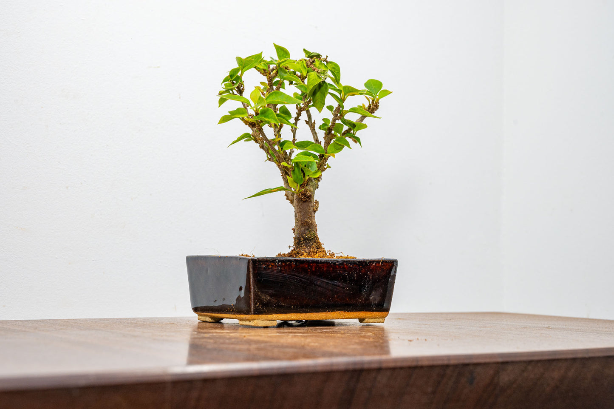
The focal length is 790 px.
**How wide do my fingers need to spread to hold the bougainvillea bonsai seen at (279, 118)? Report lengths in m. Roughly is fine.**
0.11 m.

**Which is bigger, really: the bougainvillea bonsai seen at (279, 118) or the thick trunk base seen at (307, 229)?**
The bougainvillea bonsai.

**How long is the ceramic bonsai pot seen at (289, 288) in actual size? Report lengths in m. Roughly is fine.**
0.15 m.

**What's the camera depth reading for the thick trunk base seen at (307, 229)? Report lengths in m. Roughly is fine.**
0.61 m.

